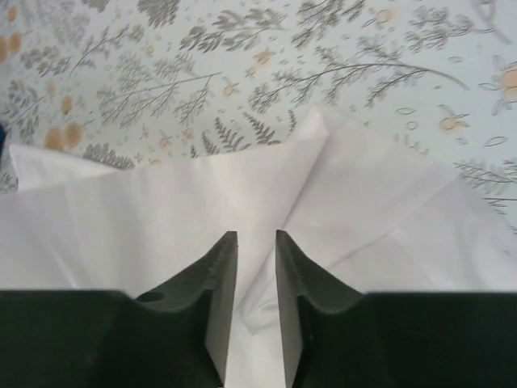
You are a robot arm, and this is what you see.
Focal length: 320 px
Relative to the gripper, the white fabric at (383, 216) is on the right.
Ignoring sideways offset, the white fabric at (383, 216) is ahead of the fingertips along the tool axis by 5.8 cm.
